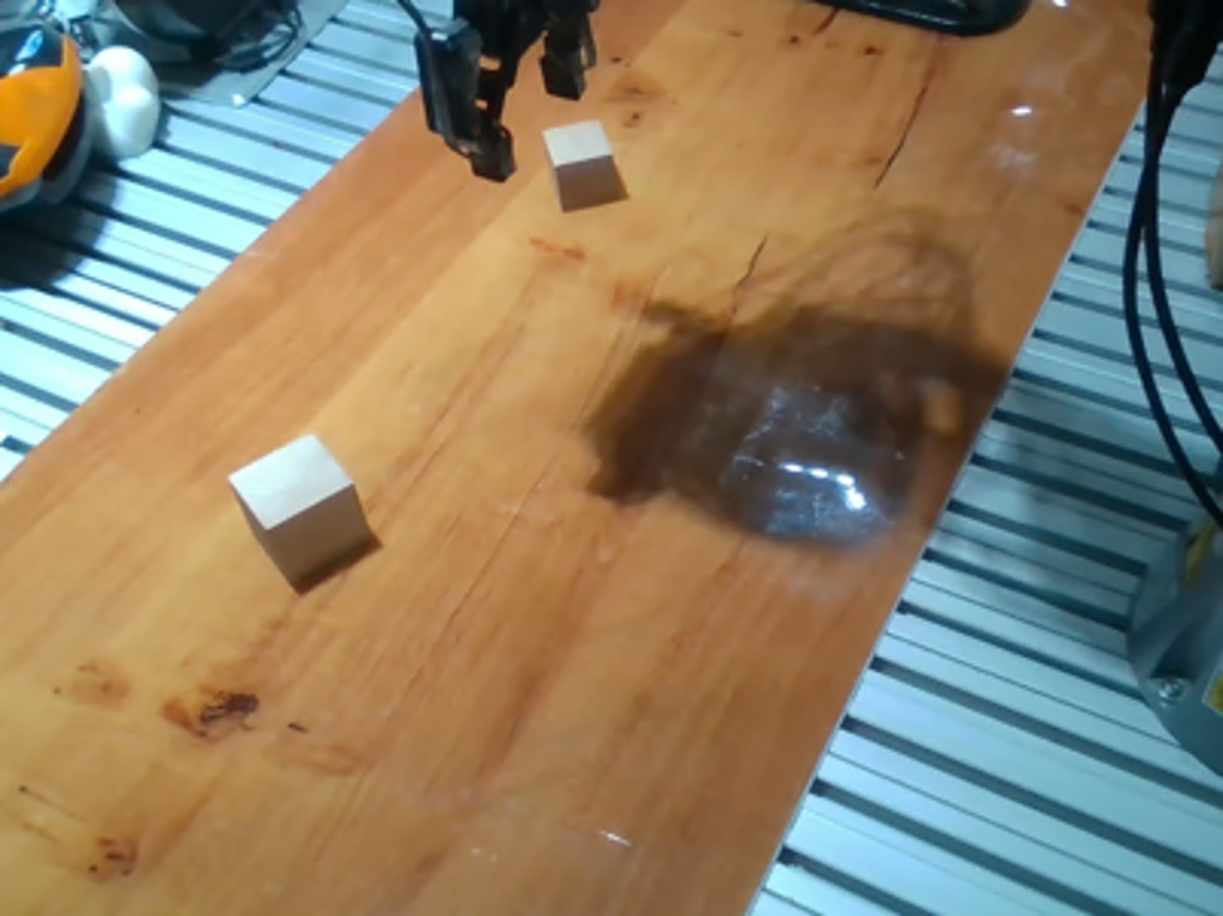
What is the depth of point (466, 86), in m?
0.745
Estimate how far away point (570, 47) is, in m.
0.840
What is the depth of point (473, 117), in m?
0.760
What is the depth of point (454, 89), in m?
0.743
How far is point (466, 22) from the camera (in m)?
0.746
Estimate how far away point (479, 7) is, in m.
0.741
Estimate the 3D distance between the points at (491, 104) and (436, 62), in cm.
4.5
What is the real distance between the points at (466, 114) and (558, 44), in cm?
11.5
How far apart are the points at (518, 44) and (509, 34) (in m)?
0.008
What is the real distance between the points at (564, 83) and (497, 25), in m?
0.111
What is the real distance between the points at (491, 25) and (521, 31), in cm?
2.0
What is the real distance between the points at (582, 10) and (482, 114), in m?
0.112
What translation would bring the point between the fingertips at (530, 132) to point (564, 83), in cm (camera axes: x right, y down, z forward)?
1.8, -3.4, 1.9
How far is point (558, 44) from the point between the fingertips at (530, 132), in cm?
5.5
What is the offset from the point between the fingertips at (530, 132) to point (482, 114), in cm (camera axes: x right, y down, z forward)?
-1.8, 0.4, -7.0
